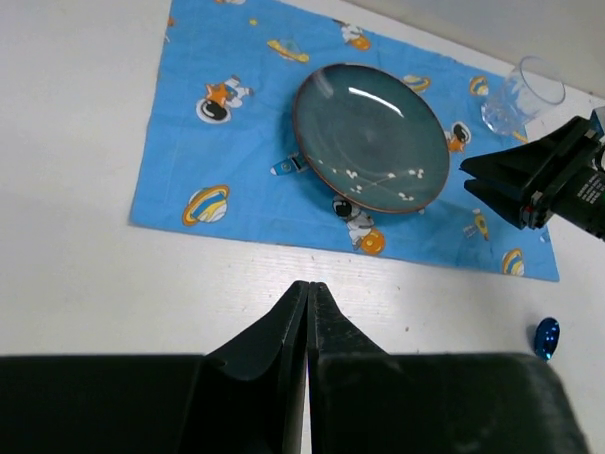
**Question:** lateral delta fingertips to the plate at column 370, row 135
**Answer:** Right 6.8 centimetres.

**Question:** By how much, and which way, is the placemat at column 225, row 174 off to the side of the gripper?
**Answer:** Left 9.7 centimetres.

**Question:** How far ahead of your fingertips is the placemat, counting only the way the gripper faces?
**Answer:** 24.0 centimetres.

**Question:** 44 centimetres forward along the gripper axis — would that still leave it short of the plate?
**Answer:** No.

